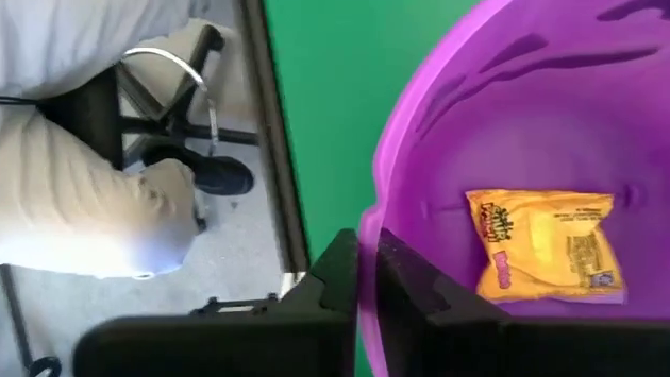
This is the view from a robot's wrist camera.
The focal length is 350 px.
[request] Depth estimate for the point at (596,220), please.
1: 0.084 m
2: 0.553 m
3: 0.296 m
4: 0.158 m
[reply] 4
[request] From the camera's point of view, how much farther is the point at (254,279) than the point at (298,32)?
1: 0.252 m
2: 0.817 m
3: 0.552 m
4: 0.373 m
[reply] 2
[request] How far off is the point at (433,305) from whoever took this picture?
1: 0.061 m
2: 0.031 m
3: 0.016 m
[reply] 1
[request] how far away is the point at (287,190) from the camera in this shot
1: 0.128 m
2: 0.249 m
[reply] 2
